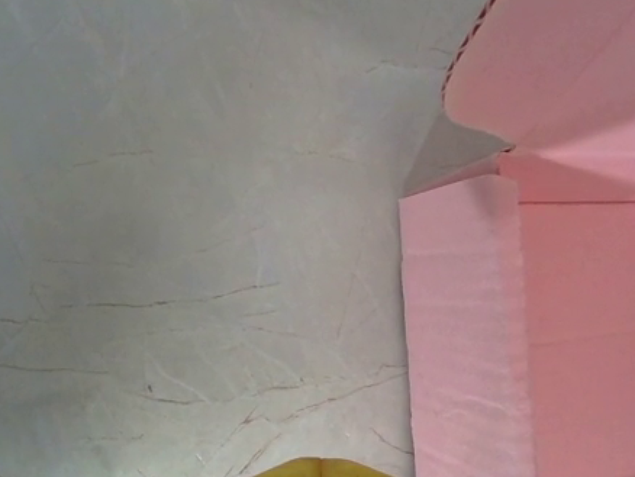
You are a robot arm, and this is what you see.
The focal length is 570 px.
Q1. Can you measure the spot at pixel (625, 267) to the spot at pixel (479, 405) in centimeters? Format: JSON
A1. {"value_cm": 8.5}

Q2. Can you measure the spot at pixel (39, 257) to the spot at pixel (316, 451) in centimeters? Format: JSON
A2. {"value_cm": 8.1}

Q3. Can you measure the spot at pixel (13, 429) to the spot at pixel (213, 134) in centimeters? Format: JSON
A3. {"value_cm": 7.9}

